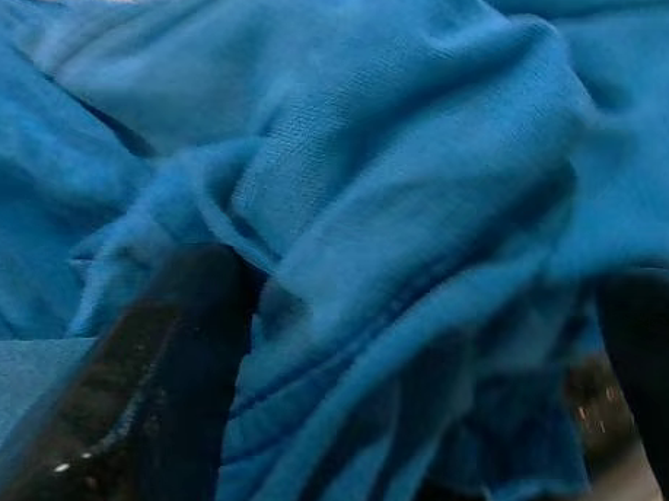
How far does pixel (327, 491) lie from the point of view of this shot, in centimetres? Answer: 8.6 cm
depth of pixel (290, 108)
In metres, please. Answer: 0.089 m
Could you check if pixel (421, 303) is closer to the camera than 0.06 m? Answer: no
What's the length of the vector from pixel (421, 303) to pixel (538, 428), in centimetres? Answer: 7.7 cm
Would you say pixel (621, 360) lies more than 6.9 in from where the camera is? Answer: no
